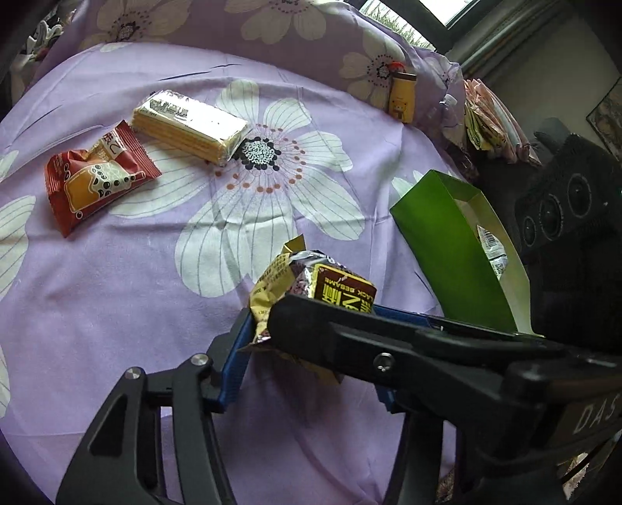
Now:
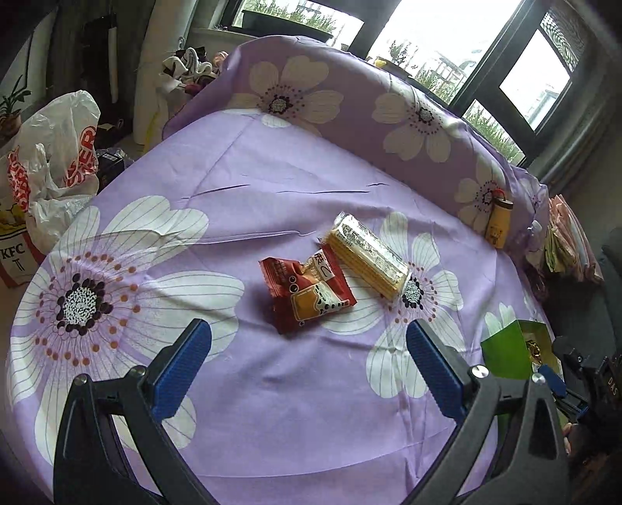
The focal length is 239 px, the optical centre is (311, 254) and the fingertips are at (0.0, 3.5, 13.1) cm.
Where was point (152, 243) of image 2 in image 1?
out of view
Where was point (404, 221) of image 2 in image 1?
[252, 87]
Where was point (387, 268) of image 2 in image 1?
[208, 127]
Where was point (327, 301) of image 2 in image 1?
[108, 178]
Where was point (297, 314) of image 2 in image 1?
[71, 205]
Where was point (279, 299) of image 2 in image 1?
[57, 196]
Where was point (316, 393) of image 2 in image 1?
[103, 304]
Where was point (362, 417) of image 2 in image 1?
[176, 333]
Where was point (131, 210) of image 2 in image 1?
out of view
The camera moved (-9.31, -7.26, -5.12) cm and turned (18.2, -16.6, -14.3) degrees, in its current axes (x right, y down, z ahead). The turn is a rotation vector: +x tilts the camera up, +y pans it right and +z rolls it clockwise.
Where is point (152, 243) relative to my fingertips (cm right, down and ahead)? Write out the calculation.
In image 1: out of view, so can't triangulate
Depth ≈ 16.4 cm
Right of the camera ≈ -13.0 cm
Down from the camera ≈ -0.9 cm
From the fingertips = (right, down, depth) - fingertips = (-13.0, -0.9, 16.4) - (0.0, 3.5, 13.1) = (-13.0, -4.4, 3.3) cm
Between the fingers? no
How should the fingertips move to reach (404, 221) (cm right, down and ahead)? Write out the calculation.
In image 1: (252, 87)
Lens distortion: too large to triangulate
Depth ≈ 34.2 cm
Right of the camera ≈ 14.1 cm
Down from the camera ≈ -5.0 cm
From the fingertips = (right, down, depth) - fingertips = (14.1, -5.0, 34.2) - (0.0, 3.5, 13.1) = (14.1, -8.5, 21.1) cm
Between the fingers? no
